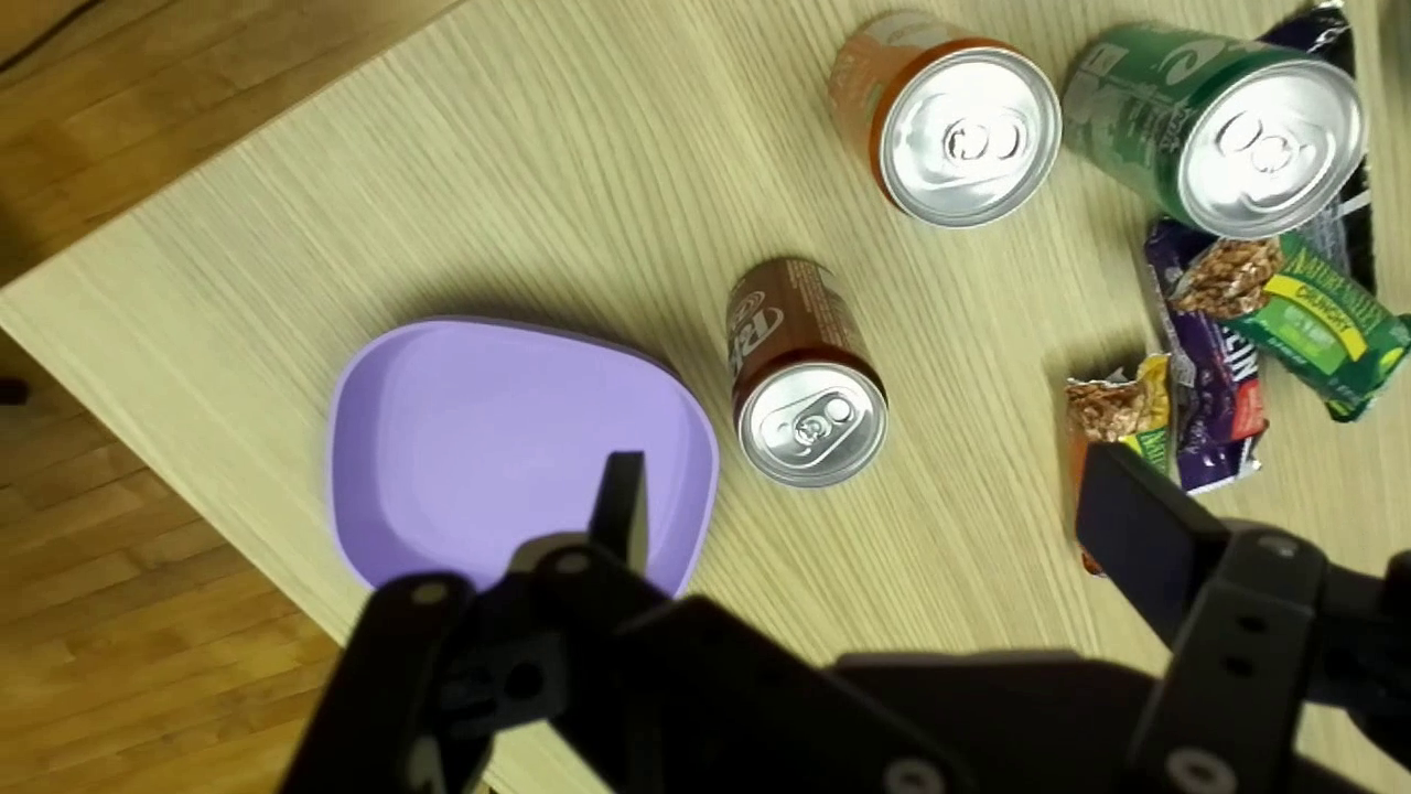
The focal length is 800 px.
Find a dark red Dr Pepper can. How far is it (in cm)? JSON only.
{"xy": [810, 374], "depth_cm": 27.6}
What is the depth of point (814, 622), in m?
0.478
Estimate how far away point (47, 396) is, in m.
1.232
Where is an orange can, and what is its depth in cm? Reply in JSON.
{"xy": [952, 120], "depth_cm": 24.0}
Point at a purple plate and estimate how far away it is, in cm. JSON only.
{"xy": [486, 442], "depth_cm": 41.0}
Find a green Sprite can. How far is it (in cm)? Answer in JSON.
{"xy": [1213, 128], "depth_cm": 24.2}
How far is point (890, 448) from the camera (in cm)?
41.8
